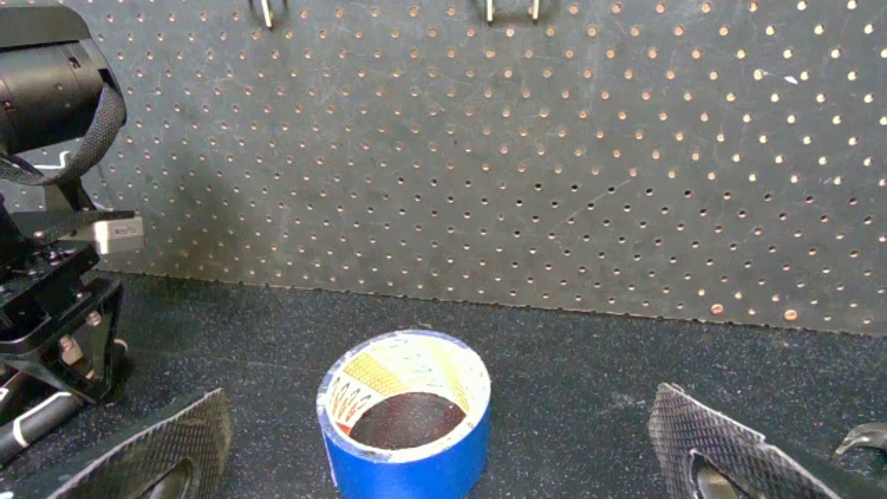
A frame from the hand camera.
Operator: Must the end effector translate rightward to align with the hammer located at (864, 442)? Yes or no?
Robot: yes
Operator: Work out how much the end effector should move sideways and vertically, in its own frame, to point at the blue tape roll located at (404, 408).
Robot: left 26 mm, down 146 mm
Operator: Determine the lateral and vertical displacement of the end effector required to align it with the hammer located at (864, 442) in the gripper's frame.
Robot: right 235 mm, down 140 mm
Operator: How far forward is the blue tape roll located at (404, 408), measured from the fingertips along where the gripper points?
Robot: 131 mm
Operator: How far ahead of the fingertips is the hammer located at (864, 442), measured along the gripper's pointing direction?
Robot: 105 mm
